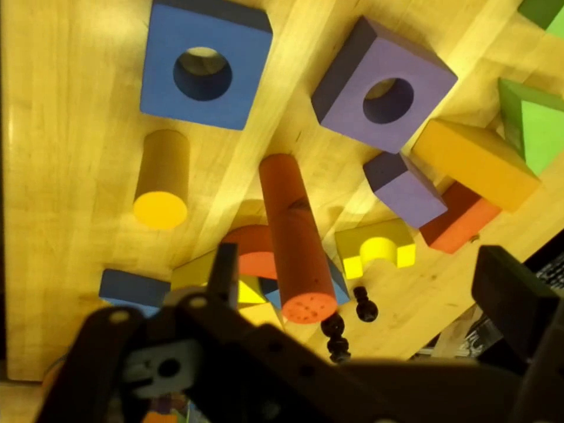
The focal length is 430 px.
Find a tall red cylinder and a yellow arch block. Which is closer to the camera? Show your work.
Tall red cylinder: at (305, 285), depth ≈ 27.5 cm
Yellow arch block: at (381, 239), depth ≈ 45.1 cm
Depths: 27.5 < 45.1
Closer: tall red cylinder
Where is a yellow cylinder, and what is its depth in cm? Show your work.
Location: (159, 206)
Edge pixels: (138, 178), (188, 180)
Size in the image = sqrt((188 - 138)^2 + (180 - 178)^2) = 50 px
Actual size ≈ 3.5 cm
Distance from the camera = focal length * actual size / size in the image = 430 * 3.5 / 50 = 30.1 cm
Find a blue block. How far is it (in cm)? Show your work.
Location: (224, 27)
Edge pixels: (146, 50), (262, 70)
Size in the image = sqrt((262 - 146)^2 + (70 - 50)^2) = 118 px
Actual size ≈ 7.3 cm
Distance from the camera = focal length * actual size / size in the image = 430 * 7.3 / 118 = 26.6 cm
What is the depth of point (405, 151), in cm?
39.8
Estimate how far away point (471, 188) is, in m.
0.376
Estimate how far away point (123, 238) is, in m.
0.430
